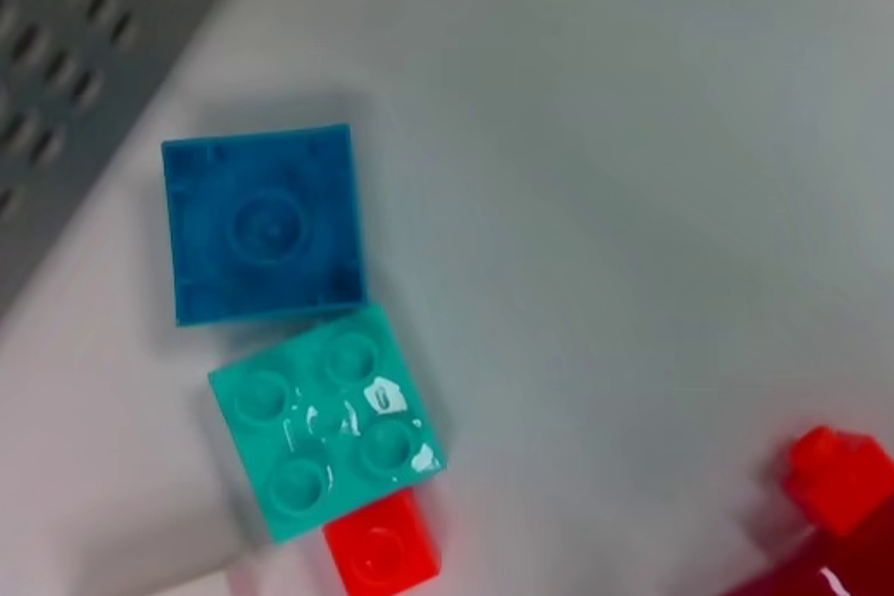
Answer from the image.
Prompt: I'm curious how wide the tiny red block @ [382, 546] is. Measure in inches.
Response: 0.6in.

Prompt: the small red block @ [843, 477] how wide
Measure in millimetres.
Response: 18mm.

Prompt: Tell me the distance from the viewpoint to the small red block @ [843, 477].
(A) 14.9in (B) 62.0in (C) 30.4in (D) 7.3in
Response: (D) 7.3in

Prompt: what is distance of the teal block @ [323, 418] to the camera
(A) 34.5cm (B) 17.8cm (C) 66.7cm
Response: (B) 17.8cm

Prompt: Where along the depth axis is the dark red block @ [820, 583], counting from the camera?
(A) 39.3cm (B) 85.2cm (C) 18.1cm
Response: (C) 18.1cm

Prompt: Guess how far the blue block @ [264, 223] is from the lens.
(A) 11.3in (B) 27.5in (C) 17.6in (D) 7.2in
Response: (D) 7.2in

